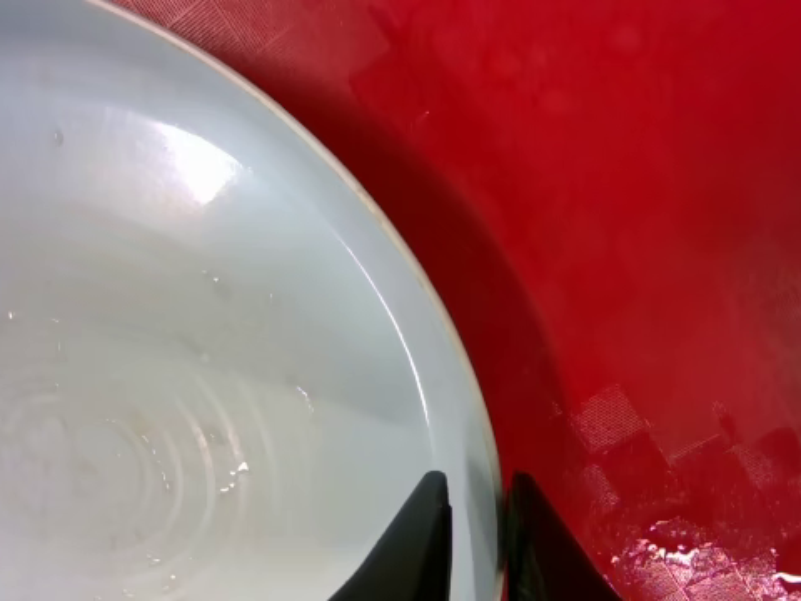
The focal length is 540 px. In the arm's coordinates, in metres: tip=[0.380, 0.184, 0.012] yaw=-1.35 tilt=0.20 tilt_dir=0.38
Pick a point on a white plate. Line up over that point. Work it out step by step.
White plate: pixel (212, 391)
Spot straight below the gripper: (478, 461)
Gap right in the image ~ -0.056 m
Gap up in the image ~ 0.011 m
Image right, in the arm's axes = (cos(yaw), sin(yaw)) = (cos(-1.35), sin(-1.35)) = (0.219, -0.976)
Image up, in the arm's axes = (-sin(yaw), cos(yaw)) = (0.976, 0.219)
Move = gap right * image right + gap up * image up = -0.056 * (0.219, -0.976) + 0.011 * (0.976, 0.219) = (-0.002, 0.057) m
New position = tip + move = (0.380, 0.184) + (-0.002, 0.057) = (0.378, 0.241) m
Length of the move = sqrt((-0.002)**2 + 0.057**2) = 0.057 m
Lined up already (within 0.02 m)? 0.057 >= 0.02, so no
